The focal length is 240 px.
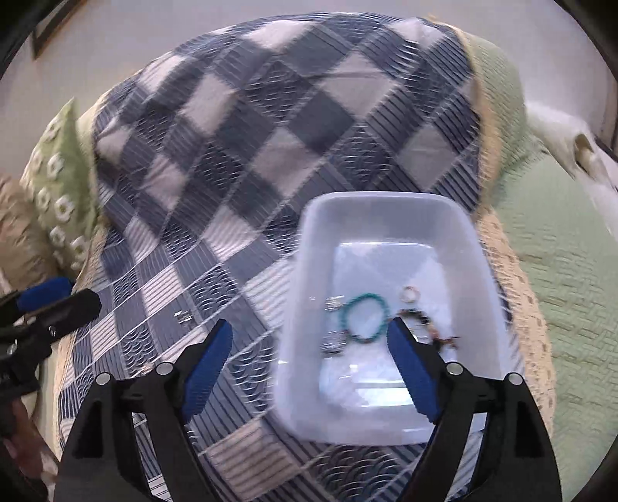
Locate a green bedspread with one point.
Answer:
(560, 270)

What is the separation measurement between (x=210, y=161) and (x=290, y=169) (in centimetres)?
12.0

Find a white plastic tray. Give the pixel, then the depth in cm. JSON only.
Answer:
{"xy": [309, 270], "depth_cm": 24.7}

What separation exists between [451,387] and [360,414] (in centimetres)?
17.5

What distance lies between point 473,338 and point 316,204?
9.67 inches

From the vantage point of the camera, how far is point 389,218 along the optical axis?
31.0cm

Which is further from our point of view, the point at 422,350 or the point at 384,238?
the point at 384,238

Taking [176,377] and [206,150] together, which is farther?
[206,150]

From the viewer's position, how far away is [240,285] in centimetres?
31.8

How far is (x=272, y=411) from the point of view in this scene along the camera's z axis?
20.6 centimetres

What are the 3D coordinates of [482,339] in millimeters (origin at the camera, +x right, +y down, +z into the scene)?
(172, 81, 176)

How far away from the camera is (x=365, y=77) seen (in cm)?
23.4

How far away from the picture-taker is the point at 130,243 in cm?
38.8

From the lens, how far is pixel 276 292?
0.303m

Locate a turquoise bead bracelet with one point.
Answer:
[365,317]

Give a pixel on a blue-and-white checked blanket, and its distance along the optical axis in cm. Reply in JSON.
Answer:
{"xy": [232, 155], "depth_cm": 30.4}

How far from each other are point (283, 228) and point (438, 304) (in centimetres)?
24.5

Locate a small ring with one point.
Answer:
(410, 294)

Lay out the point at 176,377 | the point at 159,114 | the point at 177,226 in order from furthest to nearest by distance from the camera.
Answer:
1. the point at 177,226
2. the point at 159,114
3. the point at 176,377

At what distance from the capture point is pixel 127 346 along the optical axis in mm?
266

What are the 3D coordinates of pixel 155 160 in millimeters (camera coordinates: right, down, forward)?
(-245, -157, 306)

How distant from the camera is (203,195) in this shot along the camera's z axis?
343mm
